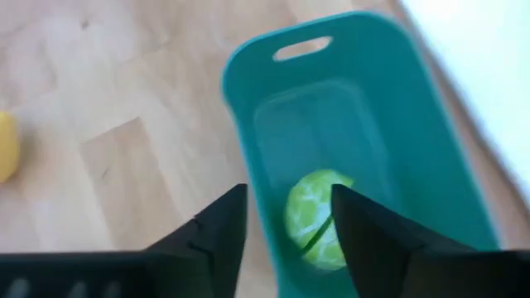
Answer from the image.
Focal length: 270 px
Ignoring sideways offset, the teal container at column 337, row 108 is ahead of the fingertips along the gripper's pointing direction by 9.2 cm.
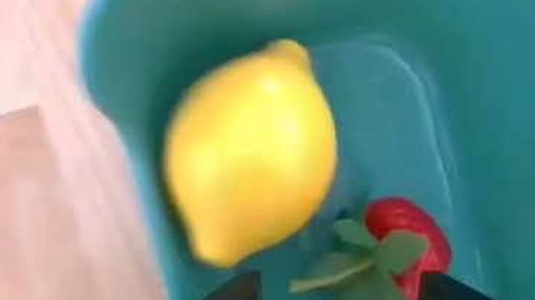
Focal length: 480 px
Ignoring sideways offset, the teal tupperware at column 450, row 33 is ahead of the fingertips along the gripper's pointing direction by 4.7 cm.
